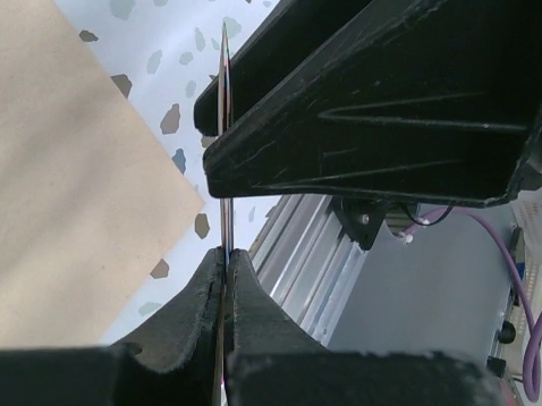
(1) I need to know which of the point at column 153, row 336 and the point at column 462, row 335 is farther from the camera.
Options: the point at column 153, row 336 | the point at column 462, row 335
Solution: the point at column 462, row 335
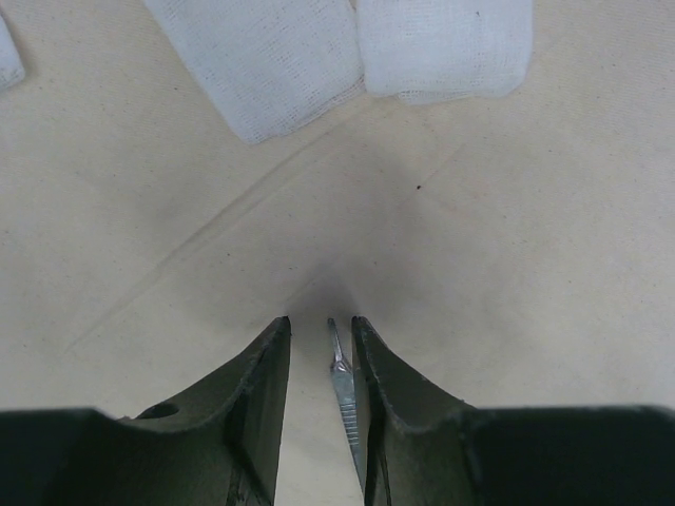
(2) I need to know which of the point at column 56, row 201 and the point at column 372, row 23 is farther from the camera.
Options: the point at column 372, row 23 | the point at column 56, row 201
Solution: the point at column 56, row 201
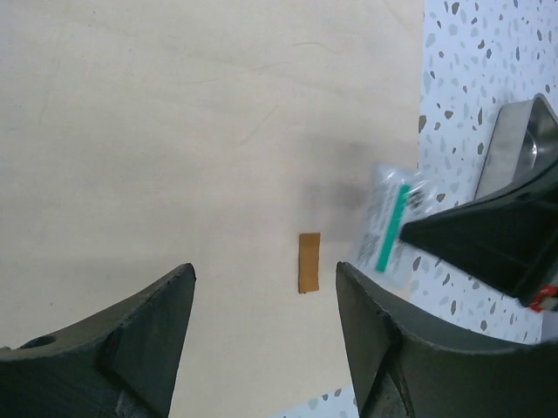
(3) I need to know which of the point at column 36, row 297 and the point at column 342, row 232 is farther from the camera.
Options: the point at column 36, row 297 | the point at column 342, row 232
Solution: the point at column 342, row 232
